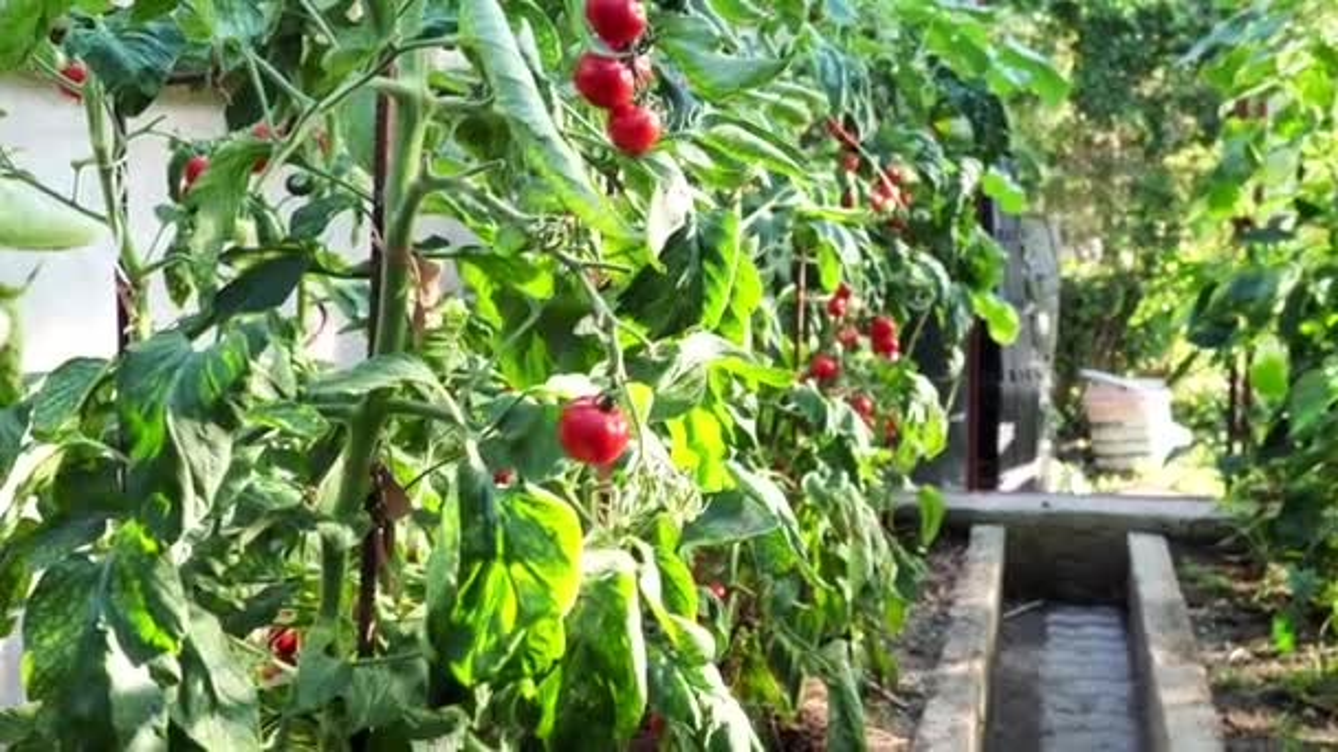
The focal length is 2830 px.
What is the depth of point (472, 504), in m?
1.86
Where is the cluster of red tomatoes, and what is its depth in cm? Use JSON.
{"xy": [852, 341], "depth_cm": 358.6}
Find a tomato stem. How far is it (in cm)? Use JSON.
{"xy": [117, 214], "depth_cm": 199.3}
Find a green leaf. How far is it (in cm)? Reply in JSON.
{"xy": [502, 579], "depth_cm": 184.9}
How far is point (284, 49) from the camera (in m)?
2.08
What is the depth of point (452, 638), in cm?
186.1
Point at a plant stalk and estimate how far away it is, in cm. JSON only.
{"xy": [381, 335], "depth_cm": 198.9}
